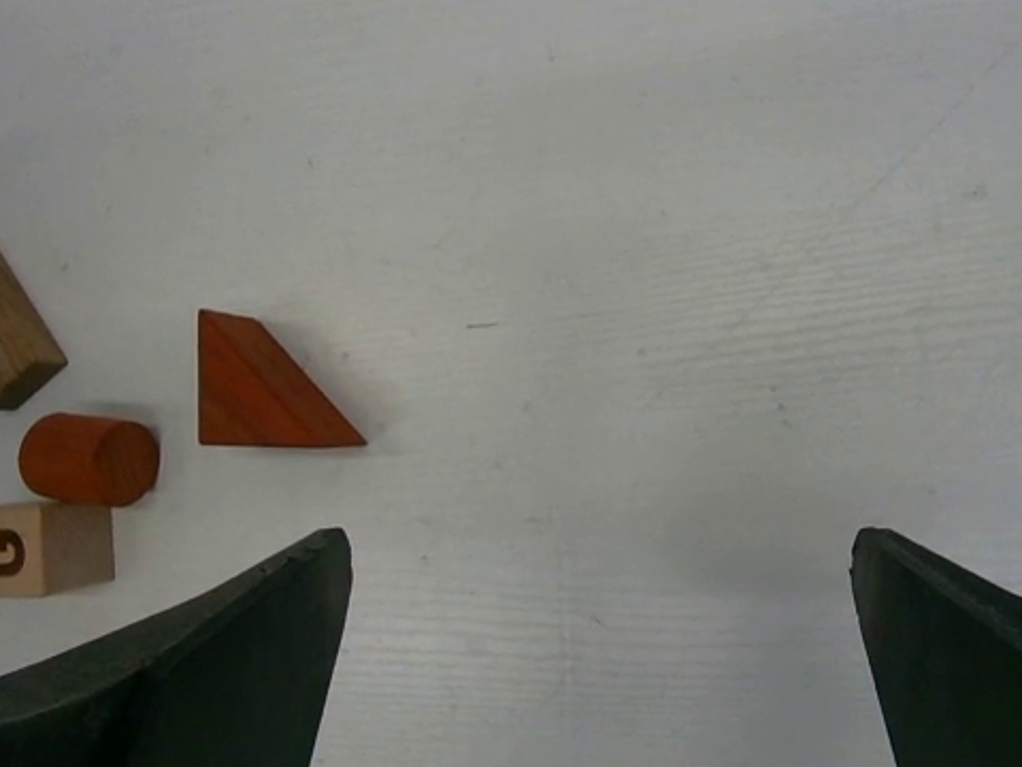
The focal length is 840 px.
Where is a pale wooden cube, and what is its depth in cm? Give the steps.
Position in the image: (39, 548)
Opposite edges: (38, 504), (42, 595)
Span in the image = √((42 - 38)² + (595 - 504)²) = 91 px
Real span ≈ 3.0 cm
Distance from the camera = focal length · real span / span in the image = 840 · 3.0 / 91 = 27.7 cm
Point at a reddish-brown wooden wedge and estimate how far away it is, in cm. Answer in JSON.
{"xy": [267, 386], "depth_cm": 24.6}
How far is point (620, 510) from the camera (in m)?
0.250
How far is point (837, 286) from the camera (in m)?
0.238
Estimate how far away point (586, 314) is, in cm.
25.1
